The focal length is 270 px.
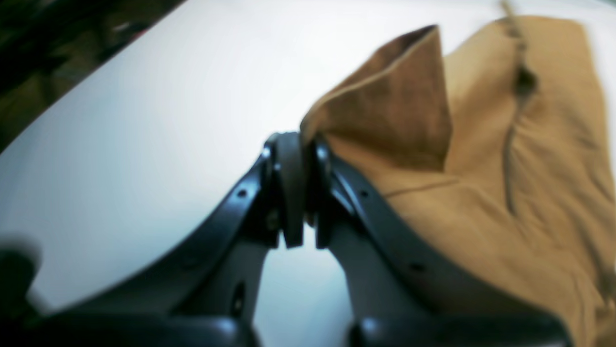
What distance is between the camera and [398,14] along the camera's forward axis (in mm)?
427

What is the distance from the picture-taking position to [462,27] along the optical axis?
1.269ft

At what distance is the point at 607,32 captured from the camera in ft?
1.12

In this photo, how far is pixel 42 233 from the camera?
0.894ft

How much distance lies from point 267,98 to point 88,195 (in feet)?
0.76

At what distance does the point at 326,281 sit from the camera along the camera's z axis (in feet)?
0.70

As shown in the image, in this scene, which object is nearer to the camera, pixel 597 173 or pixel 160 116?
pixel 597 173

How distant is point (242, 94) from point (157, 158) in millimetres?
133

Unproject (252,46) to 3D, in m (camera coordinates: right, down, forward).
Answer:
(-0.087, -0.199, 0.425)

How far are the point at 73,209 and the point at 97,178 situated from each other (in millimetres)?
41

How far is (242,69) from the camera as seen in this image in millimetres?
394

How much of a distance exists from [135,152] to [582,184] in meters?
0.44

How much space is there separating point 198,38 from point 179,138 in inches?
9.11

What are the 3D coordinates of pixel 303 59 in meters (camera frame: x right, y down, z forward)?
(-0.007, -0.163, 0.390)

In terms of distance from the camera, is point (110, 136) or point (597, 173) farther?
point (110, 136)

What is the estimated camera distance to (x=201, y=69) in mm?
406

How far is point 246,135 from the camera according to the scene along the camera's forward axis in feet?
1.04

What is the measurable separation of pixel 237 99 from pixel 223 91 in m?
0.03

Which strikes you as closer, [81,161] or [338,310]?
[338,310]

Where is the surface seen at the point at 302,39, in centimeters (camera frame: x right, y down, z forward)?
(-0.8, -20.8, 42.1)

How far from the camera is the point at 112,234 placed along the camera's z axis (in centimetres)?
26.2
